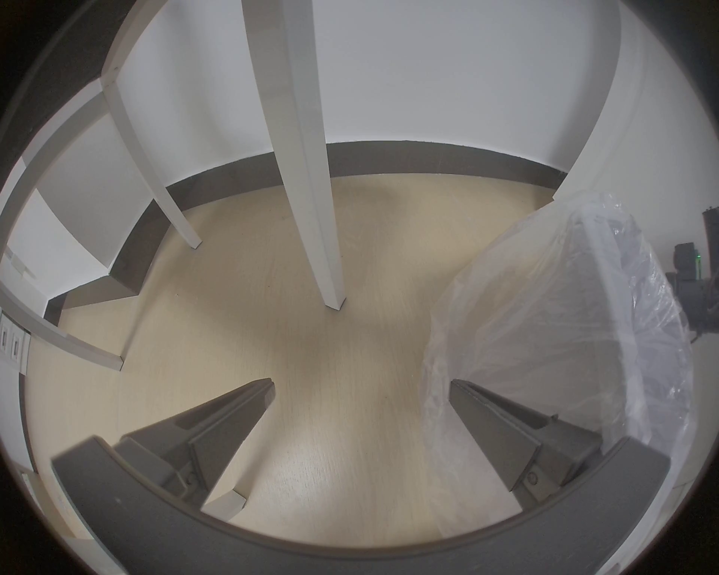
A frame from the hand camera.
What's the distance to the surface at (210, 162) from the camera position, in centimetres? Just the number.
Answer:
35.5
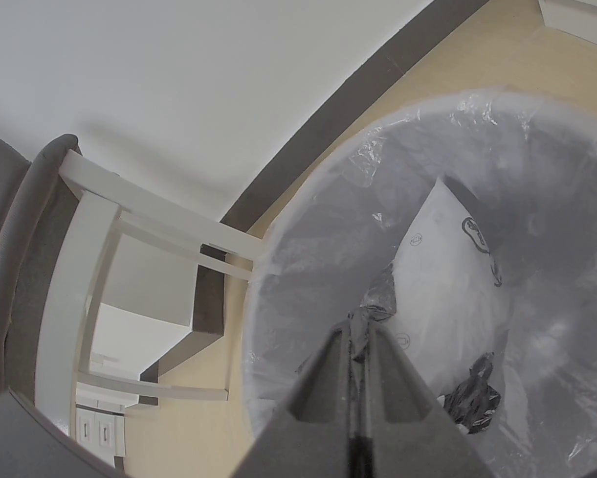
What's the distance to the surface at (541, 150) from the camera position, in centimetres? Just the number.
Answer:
7.2
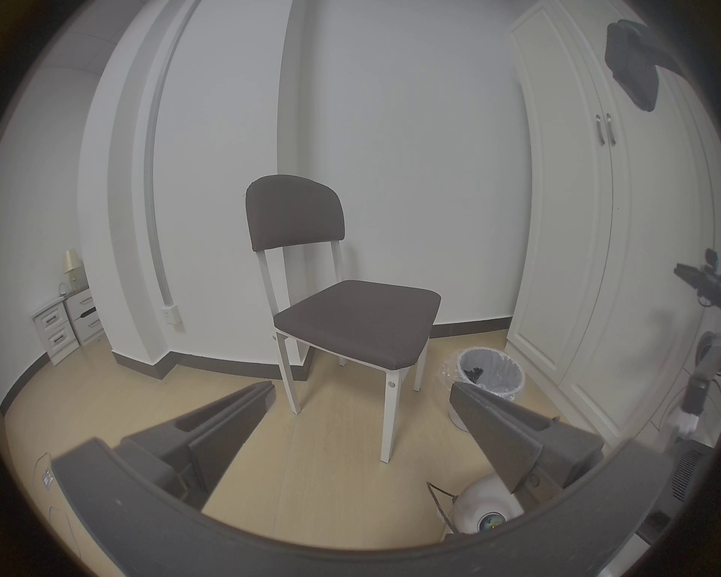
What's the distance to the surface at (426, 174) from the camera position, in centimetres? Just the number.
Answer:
80.1
